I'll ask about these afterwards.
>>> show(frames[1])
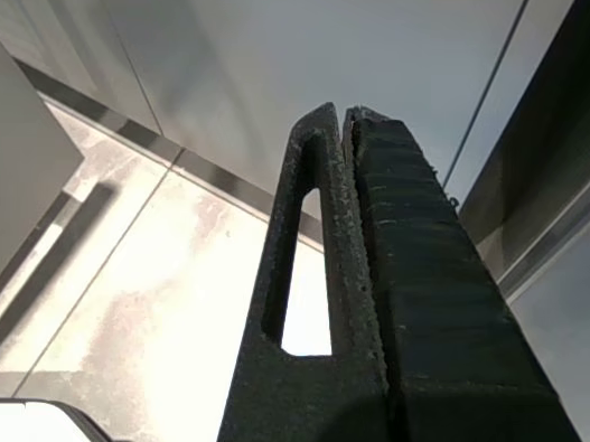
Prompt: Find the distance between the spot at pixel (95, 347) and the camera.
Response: 871 millimeters

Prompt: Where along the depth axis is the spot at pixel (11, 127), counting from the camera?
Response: 727 millimeters

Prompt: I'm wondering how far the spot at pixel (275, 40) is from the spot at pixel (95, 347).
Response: 513 millimeters

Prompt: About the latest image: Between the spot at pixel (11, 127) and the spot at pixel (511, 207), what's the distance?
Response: 493 millimeters

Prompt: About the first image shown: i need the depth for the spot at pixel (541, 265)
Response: 547 millimeters

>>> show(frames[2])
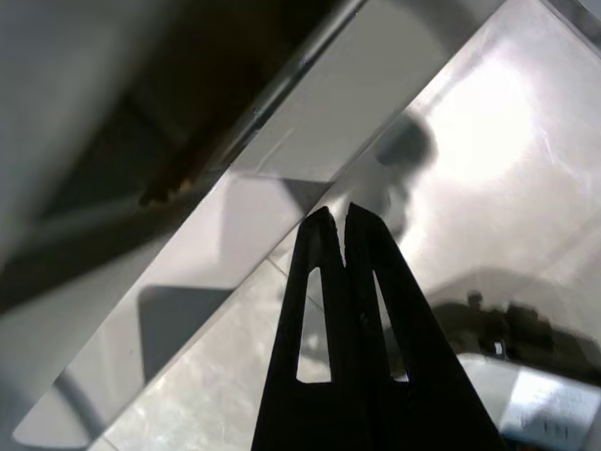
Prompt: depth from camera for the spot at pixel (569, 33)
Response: 759 millimeters

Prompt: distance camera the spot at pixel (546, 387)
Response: 639 millimeters

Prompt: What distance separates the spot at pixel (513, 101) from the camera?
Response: 801 millimeters

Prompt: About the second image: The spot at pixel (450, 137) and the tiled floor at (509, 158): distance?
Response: 101 millimeters

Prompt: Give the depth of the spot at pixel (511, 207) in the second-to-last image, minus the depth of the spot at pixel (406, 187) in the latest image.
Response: -307 millimeters

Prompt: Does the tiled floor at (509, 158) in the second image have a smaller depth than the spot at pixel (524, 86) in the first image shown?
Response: no

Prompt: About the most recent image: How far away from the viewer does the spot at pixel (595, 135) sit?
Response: 784 millimeters

